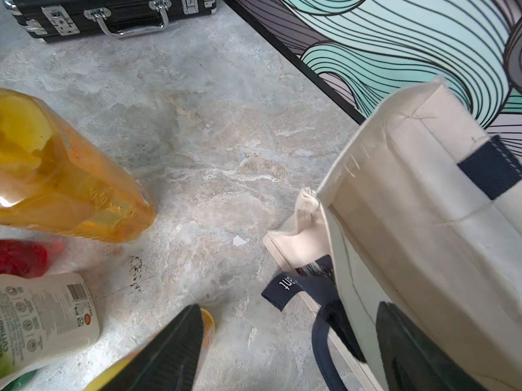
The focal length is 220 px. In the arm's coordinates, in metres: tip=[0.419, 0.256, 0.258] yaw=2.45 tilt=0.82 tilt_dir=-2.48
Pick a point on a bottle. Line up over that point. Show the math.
Bottle: pixel (38, 181)
Where the gripper would land: (247, 285)
Gap right in the image ≈ -0.157 m
Gap up in the image ≈ 0.071 m
Image right, in the arm's axes = (cos(yaw), sin(yaw)) = (cos(2.45), sin(2.45)) = (-0.770, 0.638)
Image up, in the arm's axes = (-sin(yaw), cos(yaw)) = (-0.638, -0.770)
Move = gap right * image right + gap up * image up = -0.157 * (-0.770, 0.638) + 0.071 * (-0.638, -0.770) = (0.076, -0.155) m
New position = tip + move = (0.419, 0.256) + (0.076, -0.155) = (0.495, 0.101) m
Length of the move = sqrt(0.076^2 + (-0.155)^2) = 0.173 m
Lined up already (within 0.02 m)? 0.173 >= 0.02, so no
